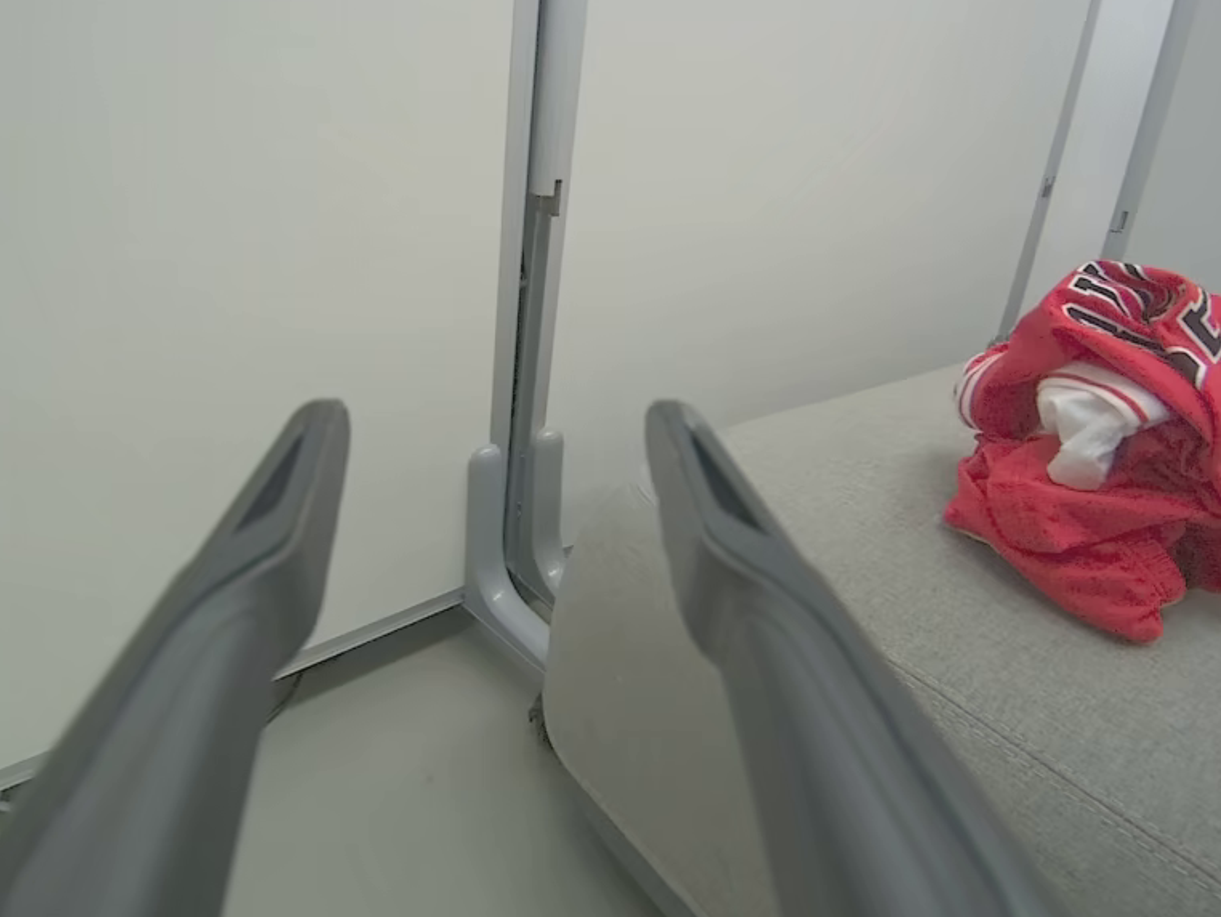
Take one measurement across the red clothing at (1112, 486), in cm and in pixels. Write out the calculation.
Actual size ~ 16.9 cm
Endpoints: (1056, 600), (1209, 293)
Size in the image = sqrt((1209 - 1056)**2 + (600 - 293)**2) = 343 px
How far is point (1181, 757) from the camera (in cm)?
31.1
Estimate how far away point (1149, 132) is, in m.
1.120
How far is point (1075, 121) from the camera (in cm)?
121.1
